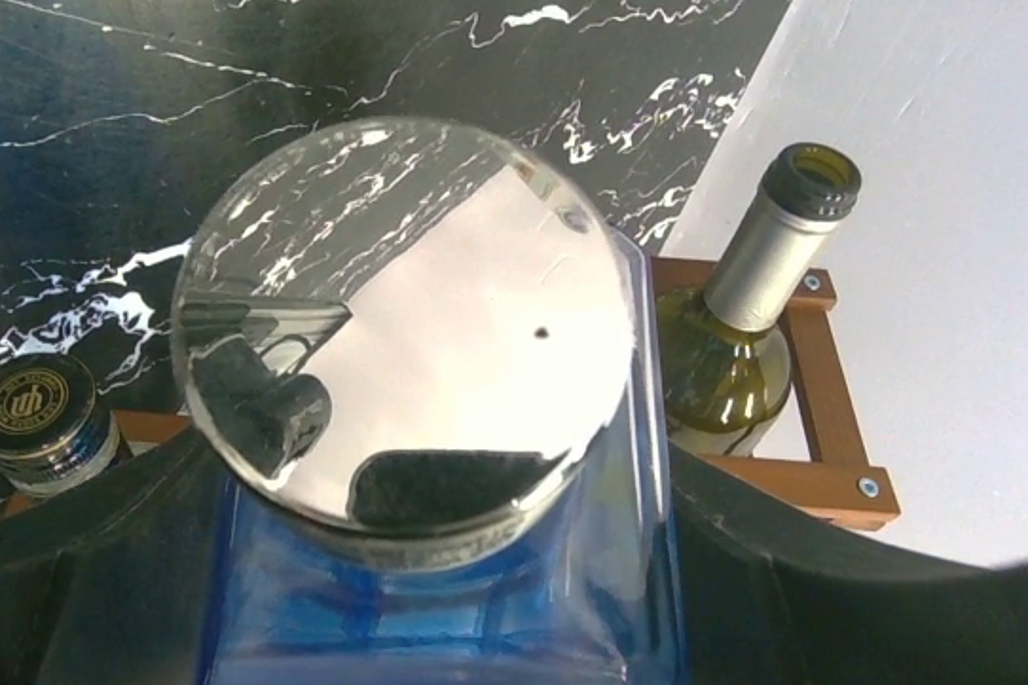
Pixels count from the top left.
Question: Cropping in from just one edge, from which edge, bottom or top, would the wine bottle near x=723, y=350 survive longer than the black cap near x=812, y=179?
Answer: Top

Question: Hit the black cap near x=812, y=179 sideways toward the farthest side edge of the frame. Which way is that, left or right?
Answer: Left

